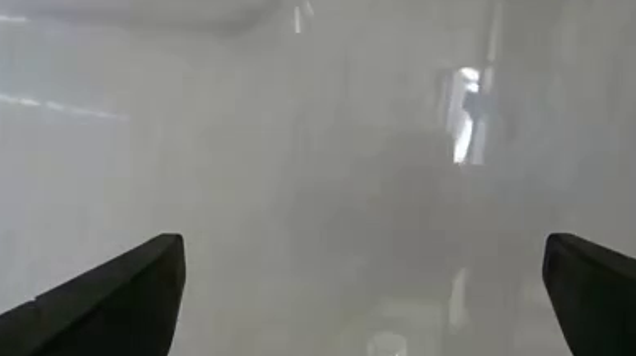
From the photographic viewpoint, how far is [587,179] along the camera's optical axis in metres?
0.204

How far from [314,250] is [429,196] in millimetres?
52

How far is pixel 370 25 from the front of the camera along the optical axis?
21.5cm

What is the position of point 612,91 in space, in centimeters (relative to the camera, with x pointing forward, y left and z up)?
(20.1, -11.3, 3.3)

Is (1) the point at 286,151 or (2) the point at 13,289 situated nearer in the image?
(1) the point at 286,151

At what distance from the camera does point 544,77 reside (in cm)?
20.5

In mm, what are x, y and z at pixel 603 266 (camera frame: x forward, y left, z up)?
(88, -47, -15)

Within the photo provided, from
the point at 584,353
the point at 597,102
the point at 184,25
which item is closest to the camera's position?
the point at 584,353

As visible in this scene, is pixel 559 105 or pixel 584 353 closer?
pixel 584 353

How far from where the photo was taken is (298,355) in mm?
225

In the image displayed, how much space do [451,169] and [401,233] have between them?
0.106ft

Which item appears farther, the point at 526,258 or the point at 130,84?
the point at 130,84

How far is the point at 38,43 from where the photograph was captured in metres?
0.238

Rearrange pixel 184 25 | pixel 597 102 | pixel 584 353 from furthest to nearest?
pixel 184 25, pixel 597 102, pixel 584 353

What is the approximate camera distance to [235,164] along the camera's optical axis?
0.226 metres

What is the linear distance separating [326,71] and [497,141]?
7.4 centimetres

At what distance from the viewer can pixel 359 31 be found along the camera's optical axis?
215 mm

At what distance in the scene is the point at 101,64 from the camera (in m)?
0.234

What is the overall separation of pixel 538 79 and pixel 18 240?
0.236 m

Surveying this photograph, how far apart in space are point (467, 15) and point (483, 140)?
50 mm

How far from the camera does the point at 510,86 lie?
0.207m

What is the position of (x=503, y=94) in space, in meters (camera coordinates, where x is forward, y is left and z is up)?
(0.208, -0.073, 0.033)

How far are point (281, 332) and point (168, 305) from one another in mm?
134
